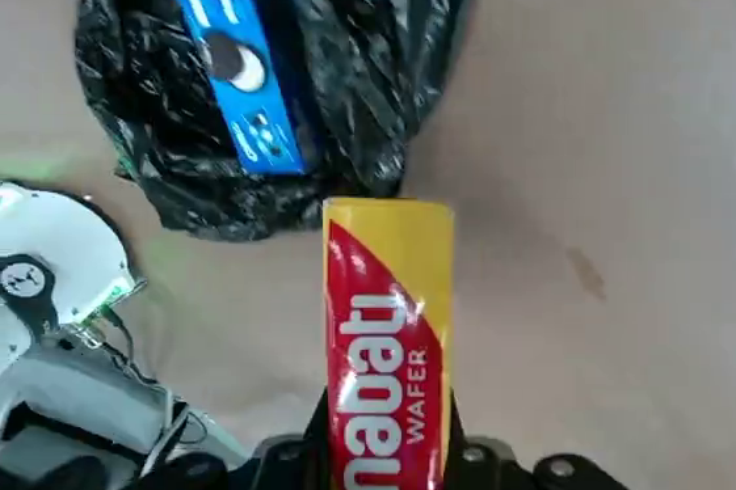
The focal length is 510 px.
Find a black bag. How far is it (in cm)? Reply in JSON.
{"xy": [381, 0], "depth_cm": 32.3}
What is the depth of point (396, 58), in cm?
34.7
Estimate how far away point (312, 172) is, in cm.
47.9
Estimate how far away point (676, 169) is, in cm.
44.4
